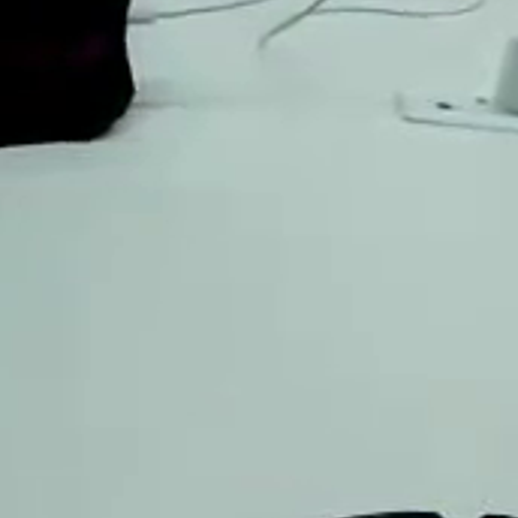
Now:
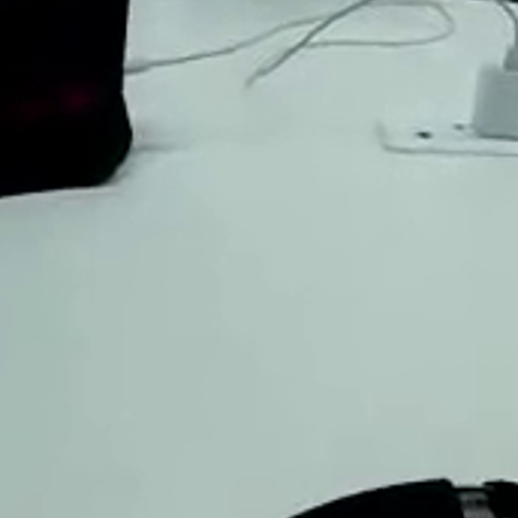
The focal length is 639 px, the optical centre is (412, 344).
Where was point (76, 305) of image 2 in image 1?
[57, 265]
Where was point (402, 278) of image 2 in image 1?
[410, 255]
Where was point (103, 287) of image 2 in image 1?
[88, 247]
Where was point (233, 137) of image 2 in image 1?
[242, 97]
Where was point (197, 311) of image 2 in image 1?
[184, 278]
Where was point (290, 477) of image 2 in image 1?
[270, 468]
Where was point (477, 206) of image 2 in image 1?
[495, 184]
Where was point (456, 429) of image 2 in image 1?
[458, 425]
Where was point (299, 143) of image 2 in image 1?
[311, 107]
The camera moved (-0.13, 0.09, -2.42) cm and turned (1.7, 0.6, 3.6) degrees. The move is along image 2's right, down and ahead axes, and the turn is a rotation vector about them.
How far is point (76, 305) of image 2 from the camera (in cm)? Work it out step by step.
Same point in image 1: (57, 265)
Lens distortion: too large to triangulate
Depth by eye ≈ 26.6 cm
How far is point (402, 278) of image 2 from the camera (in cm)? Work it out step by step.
Same point in image 1: (410, 255)
Lens distortion: small
Without the rotation = (410, 255) rotated by (-1.7, -0.6, -3.6) degrees = (398, 275)
Parallax in x = 398 - 402 = -4 px, too small to triangulate
Depth by eye ≈ 30.7 cm
